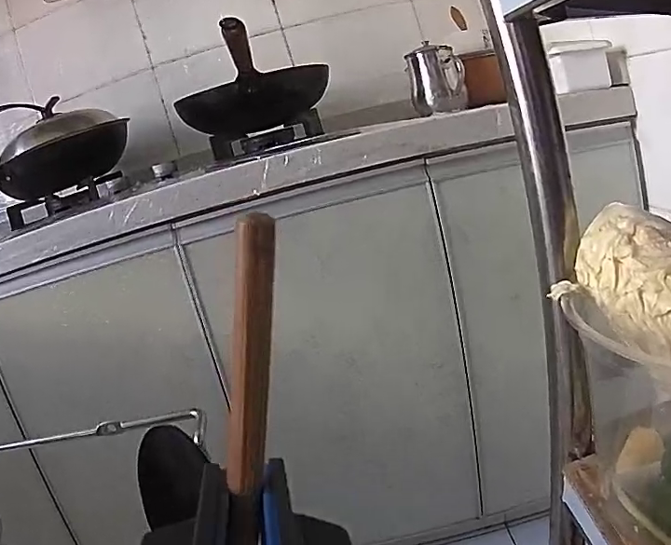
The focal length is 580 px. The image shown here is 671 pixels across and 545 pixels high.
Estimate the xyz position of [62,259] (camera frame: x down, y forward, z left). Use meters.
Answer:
(-0.027, 0.825, 0.420)

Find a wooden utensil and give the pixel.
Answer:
(252, 356)

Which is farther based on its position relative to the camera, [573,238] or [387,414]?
[387,414]

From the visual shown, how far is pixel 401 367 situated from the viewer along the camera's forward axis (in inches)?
35.51

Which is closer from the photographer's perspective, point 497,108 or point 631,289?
point 631,289

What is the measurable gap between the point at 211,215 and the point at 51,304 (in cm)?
29.8

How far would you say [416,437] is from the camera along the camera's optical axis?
933 mm

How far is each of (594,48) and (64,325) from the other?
3.140 ft

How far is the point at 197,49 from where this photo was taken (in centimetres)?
129.2

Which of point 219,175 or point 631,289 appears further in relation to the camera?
point 219,175

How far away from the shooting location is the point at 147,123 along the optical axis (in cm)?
131.8

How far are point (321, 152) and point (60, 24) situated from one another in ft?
2.996

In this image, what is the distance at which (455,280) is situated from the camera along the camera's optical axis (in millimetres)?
877

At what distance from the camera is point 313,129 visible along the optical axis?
1.017 meters

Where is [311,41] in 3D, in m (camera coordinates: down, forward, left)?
(-0.555, 1.306, 0.042)

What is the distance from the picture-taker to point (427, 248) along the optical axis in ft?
2.833

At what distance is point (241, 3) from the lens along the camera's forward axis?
4.185 ft

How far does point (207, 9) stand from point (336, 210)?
29.91 inches
